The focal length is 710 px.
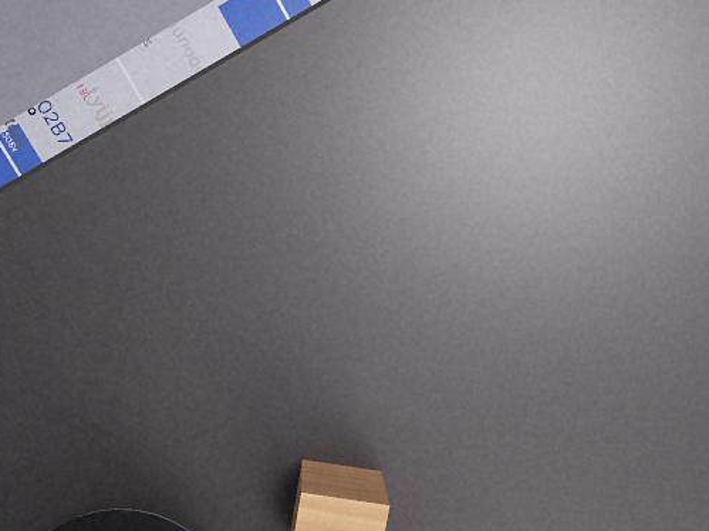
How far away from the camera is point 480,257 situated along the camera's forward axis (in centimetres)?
23.2

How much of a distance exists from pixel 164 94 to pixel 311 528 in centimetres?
14.1

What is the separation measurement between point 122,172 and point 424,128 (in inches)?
3.78

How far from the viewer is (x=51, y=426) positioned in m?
0.229

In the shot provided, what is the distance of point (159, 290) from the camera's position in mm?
227

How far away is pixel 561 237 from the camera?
0.764 feet

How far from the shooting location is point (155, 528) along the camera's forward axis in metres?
0.221

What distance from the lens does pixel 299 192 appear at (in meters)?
0.226

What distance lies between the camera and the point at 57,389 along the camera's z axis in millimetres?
228

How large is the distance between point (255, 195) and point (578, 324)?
0.114m

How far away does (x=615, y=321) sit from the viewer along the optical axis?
23.7cm

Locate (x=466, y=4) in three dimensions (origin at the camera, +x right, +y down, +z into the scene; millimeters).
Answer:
(35, -81, 224)

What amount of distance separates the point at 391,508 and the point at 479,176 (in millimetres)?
114

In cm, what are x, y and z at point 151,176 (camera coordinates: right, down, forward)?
(-6.4, -2.8, 22.3)
